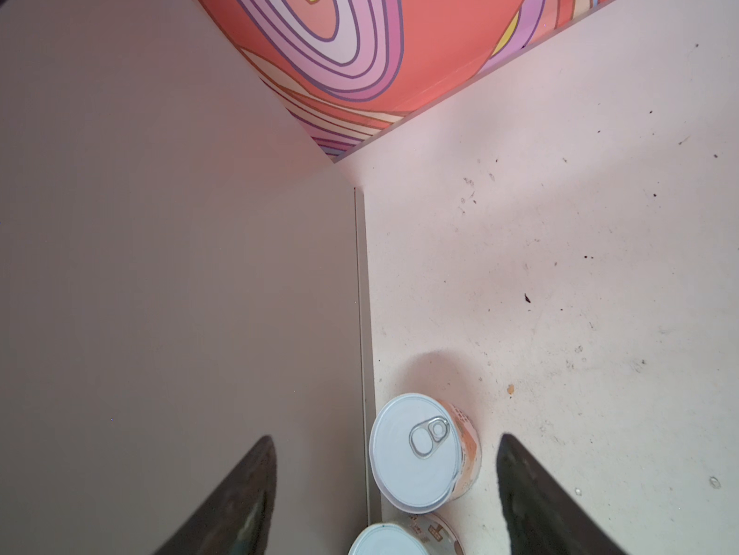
<question>how far left or right do the fingers have to go to be in line with the white-lidded tin near [425, 442]
Answer in cm. No need to be exact. Answer in JSON. Count left as positive.</question>
<answer>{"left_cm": -4}</answer>
<question>Tell me how far into the scene the white-lidded tin near [425, 442] sits, measured from the camera. Answer in cm. No need to be exact. Answer in JSON.</question>
<answer>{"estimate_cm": 24}</answer>
